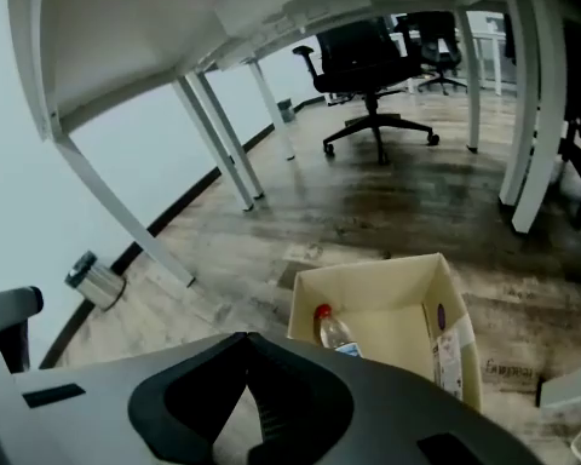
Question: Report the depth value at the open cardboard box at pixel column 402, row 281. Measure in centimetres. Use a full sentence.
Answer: The open cardboard box at pixel column 402, row 281 has a depth from the camera of 35.8 cm.

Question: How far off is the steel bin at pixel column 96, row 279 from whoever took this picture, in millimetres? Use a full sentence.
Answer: The distance from the camera to the steel bin at pixel column 96, row 279 is 620 mm.

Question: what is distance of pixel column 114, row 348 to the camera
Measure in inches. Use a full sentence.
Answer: From the lens, pixel column 114, row 348 is about 18.7 in away.

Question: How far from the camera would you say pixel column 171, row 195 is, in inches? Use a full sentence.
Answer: The z-distance from the camera to pixel column 171, row 195 is 48.2 in.

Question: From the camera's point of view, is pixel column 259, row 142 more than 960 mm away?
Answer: Yes

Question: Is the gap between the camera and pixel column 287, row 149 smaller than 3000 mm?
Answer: Yes

